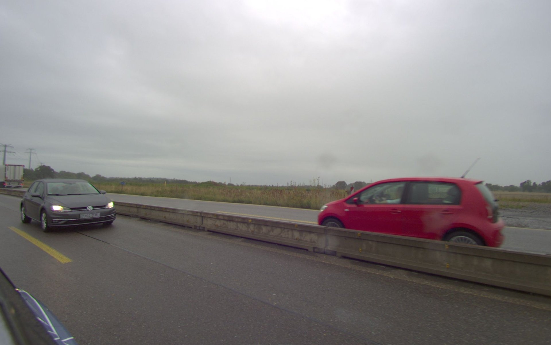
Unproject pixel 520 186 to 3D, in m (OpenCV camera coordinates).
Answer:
(3.77, 0.22, 4.34)

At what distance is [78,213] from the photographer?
29.3 feet

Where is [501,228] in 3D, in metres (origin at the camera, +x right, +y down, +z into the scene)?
(3.54, 0.86, 4.39)

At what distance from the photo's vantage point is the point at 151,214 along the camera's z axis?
1005 cm

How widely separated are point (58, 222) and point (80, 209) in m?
0.67

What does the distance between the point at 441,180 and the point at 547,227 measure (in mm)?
1464

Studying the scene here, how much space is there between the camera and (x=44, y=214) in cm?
843

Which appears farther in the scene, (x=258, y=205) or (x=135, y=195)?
(x=135, y=195)

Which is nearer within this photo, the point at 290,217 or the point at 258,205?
the point at 290,217

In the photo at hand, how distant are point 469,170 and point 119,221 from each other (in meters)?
10.1

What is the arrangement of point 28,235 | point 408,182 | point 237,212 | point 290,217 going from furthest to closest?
point 237,212, point 290,217, point 28,235, point 408,182

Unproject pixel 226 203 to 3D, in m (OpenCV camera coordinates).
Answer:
(-2.71, 1.91, 17.48)

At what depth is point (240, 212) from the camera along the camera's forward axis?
1235cm

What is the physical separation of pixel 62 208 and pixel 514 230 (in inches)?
431

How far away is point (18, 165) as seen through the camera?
49786mm

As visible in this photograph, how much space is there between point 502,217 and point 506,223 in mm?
115

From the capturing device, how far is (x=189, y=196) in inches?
897

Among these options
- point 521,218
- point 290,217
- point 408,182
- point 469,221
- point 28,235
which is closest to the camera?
point 521,218

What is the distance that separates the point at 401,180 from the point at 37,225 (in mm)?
10161

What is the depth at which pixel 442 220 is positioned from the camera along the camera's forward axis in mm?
4905

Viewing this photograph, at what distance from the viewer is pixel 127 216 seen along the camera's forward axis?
11.0m

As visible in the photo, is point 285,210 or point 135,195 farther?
point 135,195

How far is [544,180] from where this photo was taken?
4.14 metres
